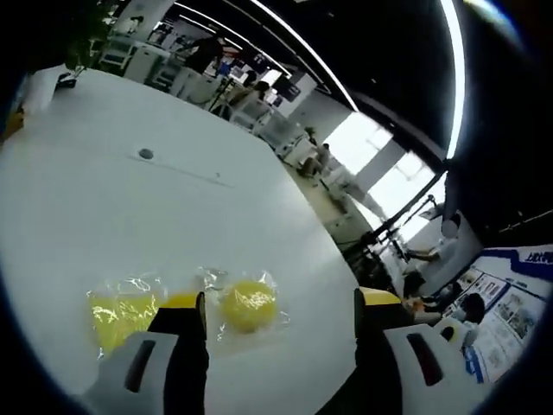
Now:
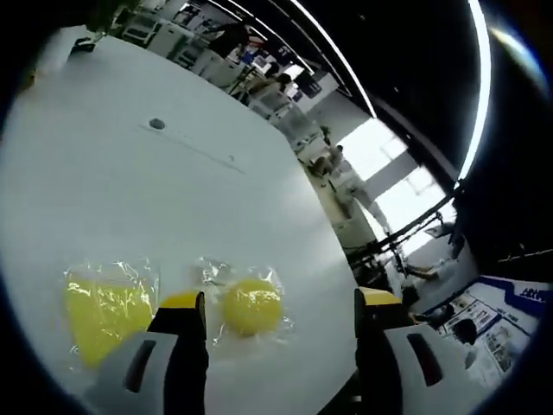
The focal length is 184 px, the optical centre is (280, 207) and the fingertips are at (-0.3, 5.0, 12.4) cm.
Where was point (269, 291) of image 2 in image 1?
[264, 291]
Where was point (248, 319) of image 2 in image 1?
[247, 318]
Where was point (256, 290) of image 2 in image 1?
[252, 291]
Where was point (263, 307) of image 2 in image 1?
[260, 306]
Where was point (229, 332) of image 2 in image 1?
[230, 330]
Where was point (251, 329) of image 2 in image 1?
[250, 327]
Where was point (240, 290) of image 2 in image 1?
[238, 292]
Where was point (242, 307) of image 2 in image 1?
[241, 307]
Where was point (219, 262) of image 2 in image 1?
[217, 270]
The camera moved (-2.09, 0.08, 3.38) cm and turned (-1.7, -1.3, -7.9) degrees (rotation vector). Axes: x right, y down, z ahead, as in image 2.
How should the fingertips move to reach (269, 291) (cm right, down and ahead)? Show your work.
In image 1: (264, 291)
Lens distortion: too large to triangulate
Depth ≈ 23.8 cm
Right of the camera ≈ -1.5 cm
Down from the camera ≈ 11.8 cm
From the fingertips = (right, down, depth) - fingertips = (-1.5, 11.8, 23.8) - (-0.3, 5.0, 12.4) = (-1.2, 6.8, 11.4) cm
If I closed now, would that point be between the fingertips? no
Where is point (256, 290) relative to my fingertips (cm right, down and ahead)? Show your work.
In image 1: (252, 291)
Lens distortion: too large to triangulate
Depth ≈ 22.4 cm
Right of the camera ≈ -3.2 cm
Down from the camera ≈ 10.9 cm
From the fingertips = (right, down, depth) - fingertips = (-3.2, 10.9, 22.4) - (-0.3, 5.0, 12.4) = (-2.9, 5.9, 10.0) cm
If I closed now, would that point be between the fingertips? no
